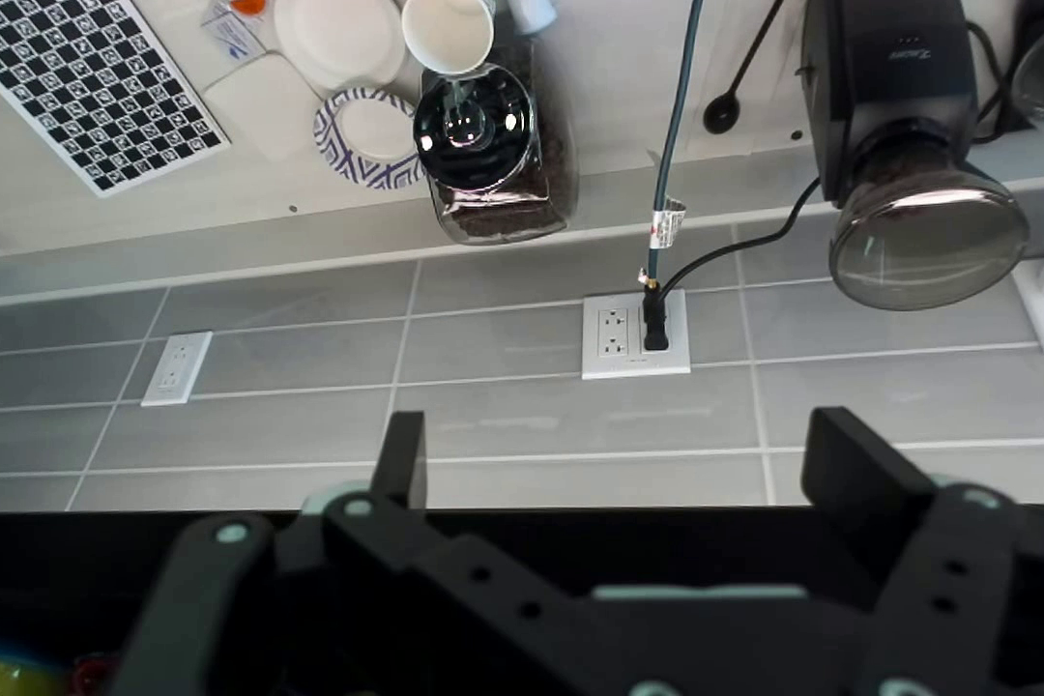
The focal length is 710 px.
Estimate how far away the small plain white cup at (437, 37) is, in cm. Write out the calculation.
Actual size: about 8.8 cm
Edge pixels: (404, 37), (493, 37)
Size in the image = 493 - 404 = 89 px
Depth = focal length * actual size / size in the image = 710 * 8.8 / 89 = 70.2 cm
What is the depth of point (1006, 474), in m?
0.616
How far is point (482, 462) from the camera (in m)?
0.759
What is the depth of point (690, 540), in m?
0.310
